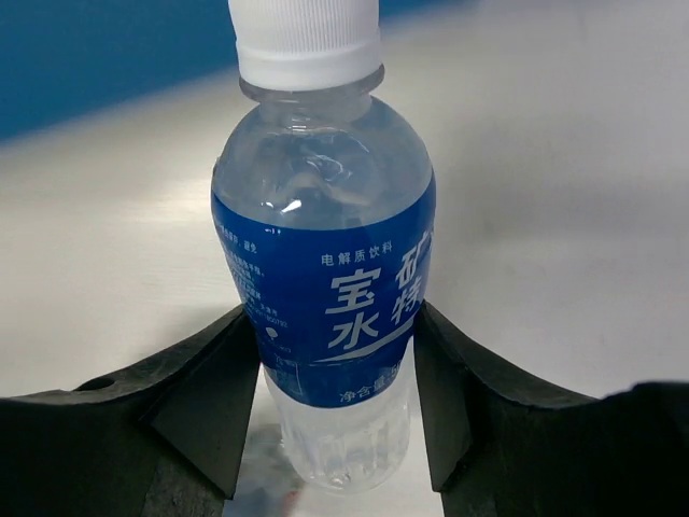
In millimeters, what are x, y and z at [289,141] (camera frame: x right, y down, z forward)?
(-14, -25, 92)

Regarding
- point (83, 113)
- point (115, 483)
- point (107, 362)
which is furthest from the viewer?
point (107, 362)

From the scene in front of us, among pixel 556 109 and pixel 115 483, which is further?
pixel 556 109

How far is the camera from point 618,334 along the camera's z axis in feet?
0.90

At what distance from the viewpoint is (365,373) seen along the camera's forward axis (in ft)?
0.41

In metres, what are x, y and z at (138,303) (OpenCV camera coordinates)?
(-0.159, 0.034, 0.311)

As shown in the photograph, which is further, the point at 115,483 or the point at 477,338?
the point at 477,338

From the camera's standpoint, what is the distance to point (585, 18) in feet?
0.82

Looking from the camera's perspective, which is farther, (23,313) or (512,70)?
(23,313)

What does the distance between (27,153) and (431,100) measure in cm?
28.9

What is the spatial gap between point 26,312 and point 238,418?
30.4cm

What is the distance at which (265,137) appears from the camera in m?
0.09

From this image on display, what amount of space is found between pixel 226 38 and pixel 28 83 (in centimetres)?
14.5

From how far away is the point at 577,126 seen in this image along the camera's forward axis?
0.26 metres

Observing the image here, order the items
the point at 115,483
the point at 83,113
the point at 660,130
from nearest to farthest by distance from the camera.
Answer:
the point at 115,483, the point at 660,130, the point at 83,113

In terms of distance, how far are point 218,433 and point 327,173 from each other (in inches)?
2.56

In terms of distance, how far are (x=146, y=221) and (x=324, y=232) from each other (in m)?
0.26

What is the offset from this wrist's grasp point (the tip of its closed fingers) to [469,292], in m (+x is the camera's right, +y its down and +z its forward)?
(0.083, 0.005, 0.132)

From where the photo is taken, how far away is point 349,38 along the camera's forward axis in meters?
0.08

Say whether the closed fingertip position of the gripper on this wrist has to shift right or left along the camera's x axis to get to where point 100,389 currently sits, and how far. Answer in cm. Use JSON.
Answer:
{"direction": "left", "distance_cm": 3.7}

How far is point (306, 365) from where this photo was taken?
4.62 inches

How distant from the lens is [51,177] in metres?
0.30

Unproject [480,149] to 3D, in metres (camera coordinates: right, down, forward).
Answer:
(0.081, -0.068, 0.268)

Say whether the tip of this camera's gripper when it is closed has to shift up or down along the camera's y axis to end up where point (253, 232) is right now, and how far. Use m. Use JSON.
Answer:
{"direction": "up", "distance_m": 0.024}

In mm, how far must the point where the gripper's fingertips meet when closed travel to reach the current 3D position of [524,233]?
172

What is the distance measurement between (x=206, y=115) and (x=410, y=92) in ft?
0.45

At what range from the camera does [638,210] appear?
0.860ft
